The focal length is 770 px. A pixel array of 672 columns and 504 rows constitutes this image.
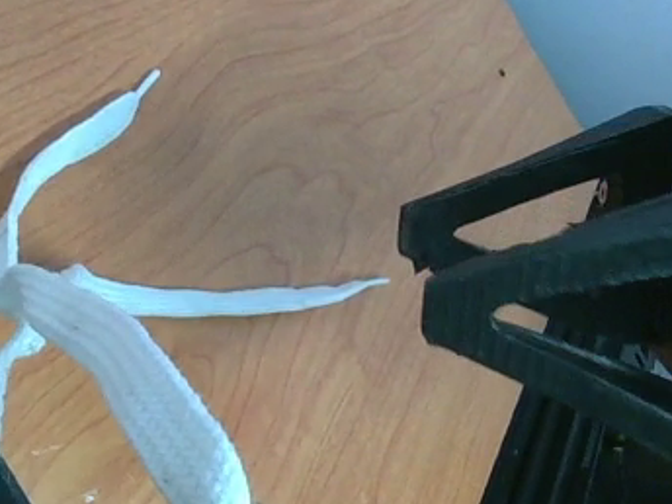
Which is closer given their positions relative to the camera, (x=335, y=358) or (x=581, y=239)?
(x=581, y=239)

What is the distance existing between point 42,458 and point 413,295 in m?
0.191

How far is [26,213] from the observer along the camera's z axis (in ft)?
0.679

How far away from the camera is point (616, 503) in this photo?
0.381 m

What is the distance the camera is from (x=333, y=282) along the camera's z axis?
0.301 metres

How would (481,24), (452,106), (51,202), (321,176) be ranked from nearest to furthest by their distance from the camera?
(51,202) < (321,176) < (452,106) < (481,24)

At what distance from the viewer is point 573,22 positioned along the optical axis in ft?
2.001

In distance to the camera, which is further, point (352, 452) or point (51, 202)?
point (352, 452)

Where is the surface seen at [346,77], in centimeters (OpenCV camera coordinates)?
(0.4, -8.1, 36.1)

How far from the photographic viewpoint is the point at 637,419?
167 mm

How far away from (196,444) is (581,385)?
0.343 feet

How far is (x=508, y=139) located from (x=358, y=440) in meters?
0.251

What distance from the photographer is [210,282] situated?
25.1 cm

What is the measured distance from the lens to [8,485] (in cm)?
14.8

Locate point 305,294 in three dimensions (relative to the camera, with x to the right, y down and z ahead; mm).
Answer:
(-12, 16, 285)

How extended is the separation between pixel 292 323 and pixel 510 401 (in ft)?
0.472

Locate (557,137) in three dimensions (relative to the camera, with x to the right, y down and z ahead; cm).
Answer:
(14.4, -7.5, 53.2)

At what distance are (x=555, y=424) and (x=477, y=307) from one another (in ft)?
0.814

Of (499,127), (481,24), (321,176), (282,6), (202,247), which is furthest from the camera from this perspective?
(481,24)

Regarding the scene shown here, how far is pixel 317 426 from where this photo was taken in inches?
10.50

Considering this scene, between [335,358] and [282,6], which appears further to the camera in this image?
[282,6]

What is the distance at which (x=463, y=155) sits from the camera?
1.381ft

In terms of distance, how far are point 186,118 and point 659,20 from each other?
44.2 centimetres
